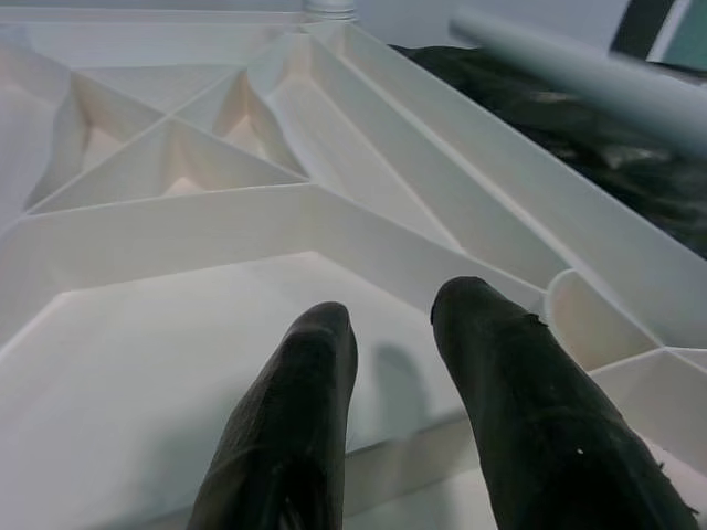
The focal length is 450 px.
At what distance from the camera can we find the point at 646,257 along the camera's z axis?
17.8cm

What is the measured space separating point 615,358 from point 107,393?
0.16 meters

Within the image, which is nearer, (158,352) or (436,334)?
(436,334)

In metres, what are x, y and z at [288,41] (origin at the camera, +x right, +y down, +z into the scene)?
(-0.059, -0.187, 0.362)

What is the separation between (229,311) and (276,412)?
11.1cm

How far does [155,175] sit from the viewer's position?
0.22 meters

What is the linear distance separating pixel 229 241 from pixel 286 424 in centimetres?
13.3

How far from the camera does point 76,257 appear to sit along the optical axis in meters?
0.16

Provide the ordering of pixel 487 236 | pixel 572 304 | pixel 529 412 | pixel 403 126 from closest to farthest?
pixel 529 412
pixel 572 304
pixel 487 236
pixel 403 126

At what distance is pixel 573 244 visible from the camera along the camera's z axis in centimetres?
20.8

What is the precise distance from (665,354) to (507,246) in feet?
0.24

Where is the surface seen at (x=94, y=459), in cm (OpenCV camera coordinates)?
(-7.2, 5.1, 11.9)

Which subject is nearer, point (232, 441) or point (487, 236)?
point (232, 441)

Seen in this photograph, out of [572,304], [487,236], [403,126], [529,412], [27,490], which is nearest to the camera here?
[529,412]

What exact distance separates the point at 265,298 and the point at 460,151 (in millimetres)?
168

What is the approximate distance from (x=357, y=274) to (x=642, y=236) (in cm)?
11.6

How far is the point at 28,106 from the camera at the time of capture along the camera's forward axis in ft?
0.88

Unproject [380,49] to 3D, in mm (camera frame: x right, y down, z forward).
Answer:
(16, -179, 361)

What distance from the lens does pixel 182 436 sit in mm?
127

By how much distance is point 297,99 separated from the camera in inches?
13.10

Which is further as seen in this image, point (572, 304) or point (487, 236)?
point (487, 236)

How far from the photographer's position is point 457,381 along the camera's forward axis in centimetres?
9.1

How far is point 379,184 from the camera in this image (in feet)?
0.82
